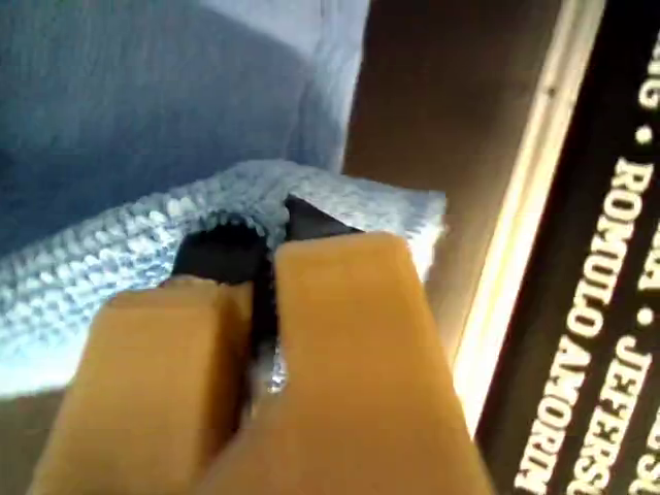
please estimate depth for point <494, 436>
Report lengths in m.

0.489 m

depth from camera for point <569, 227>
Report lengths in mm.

443 mm

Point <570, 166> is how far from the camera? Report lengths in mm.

441 mm

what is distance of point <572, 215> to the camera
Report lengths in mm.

442 mm

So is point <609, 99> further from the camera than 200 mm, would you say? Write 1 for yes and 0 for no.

1

